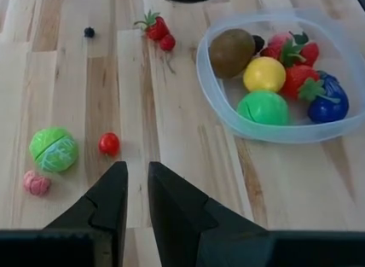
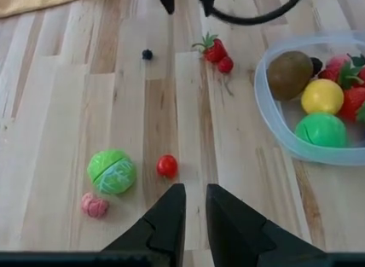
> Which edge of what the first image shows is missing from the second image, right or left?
right
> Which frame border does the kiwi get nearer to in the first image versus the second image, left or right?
left
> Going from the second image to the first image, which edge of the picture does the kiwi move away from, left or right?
right
